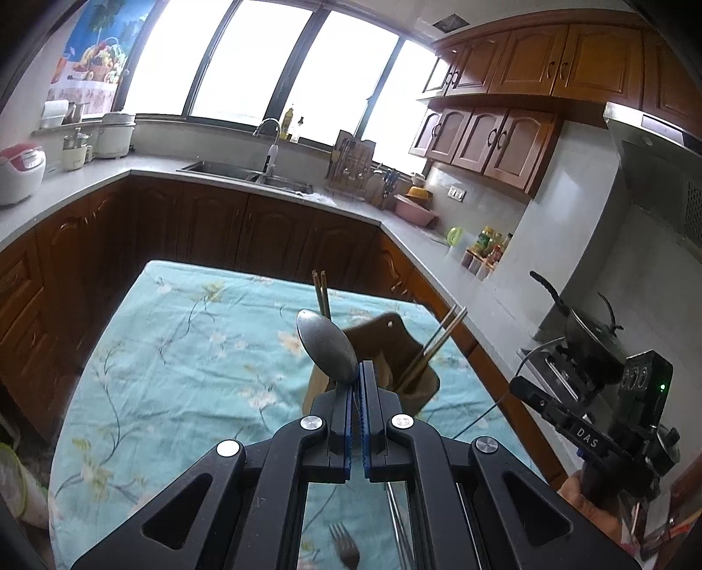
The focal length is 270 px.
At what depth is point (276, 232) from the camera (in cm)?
142.5

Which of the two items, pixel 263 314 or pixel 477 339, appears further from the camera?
pixel 477 339

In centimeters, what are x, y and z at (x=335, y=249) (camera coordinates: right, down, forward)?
(-7.0, -29.1, 157.1)

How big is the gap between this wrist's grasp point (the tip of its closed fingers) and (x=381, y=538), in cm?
26.1

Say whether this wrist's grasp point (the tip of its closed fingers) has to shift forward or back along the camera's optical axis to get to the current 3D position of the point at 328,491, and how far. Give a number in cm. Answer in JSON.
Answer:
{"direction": "forward", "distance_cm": 14.8}

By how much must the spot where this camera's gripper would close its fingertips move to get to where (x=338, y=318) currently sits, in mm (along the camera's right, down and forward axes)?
(-19, 7, 489)

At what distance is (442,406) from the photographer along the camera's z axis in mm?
496

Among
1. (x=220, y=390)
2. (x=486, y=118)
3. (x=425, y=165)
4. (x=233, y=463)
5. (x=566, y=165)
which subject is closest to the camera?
(x=233, y=463)

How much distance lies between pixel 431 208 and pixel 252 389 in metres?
2.03

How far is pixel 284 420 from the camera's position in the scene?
1.155 ft

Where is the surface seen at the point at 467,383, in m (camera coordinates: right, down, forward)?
(0.278, 0.193, 0.582)

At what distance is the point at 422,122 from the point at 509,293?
1.54m

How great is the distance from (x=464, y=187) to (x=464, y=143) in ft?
1.21

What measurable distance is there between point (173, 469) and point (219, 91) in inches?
84.07

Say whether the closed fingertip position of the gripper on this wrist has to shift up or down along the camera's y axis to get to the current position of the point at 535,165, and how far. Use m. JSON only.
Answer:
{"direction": "up", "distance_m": 0.645}

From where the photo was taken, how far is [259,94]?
1.45 meters

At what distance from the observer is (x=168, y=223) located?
1.23 m

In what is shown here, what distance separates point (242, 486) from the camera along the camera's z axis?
2.39 inches

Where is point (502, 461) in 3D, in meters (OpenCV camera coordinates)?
(0.043, 0.045, 0.058)

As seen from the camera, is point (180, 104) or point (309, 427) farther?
point (180, 104)

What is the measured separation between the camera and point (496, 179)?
3.834 ft

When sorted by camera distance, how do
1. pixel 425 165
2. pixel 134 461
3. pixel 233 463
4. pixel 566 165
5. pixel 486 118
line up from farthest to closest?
pixel 425 165 > pixel 486 118 > pixel 566 165 > pixel 134 461 > pixel 233 463

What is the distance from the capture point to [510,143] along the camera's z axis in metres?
1.08

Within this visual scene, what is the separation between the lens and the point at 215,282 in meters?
0.56

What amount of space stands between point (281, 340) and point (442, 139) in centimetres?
181.4

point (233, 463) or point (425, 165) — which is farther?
point (425, 165)

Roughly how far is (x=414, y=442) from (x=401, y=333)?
0.28 meters
